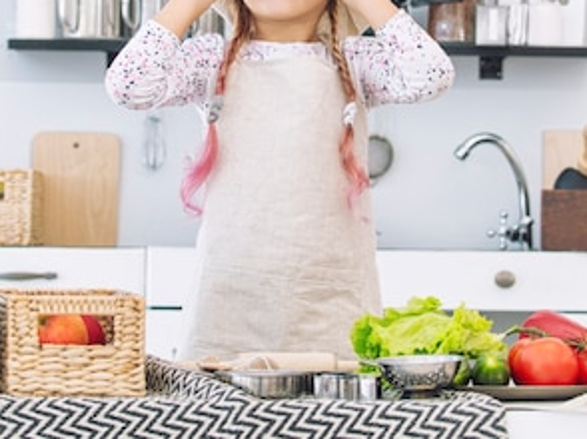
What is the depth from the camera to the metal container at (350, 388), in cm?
170.4
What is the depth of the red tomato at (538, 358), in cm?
180.6
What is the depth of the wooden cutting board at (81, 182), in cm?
411.3
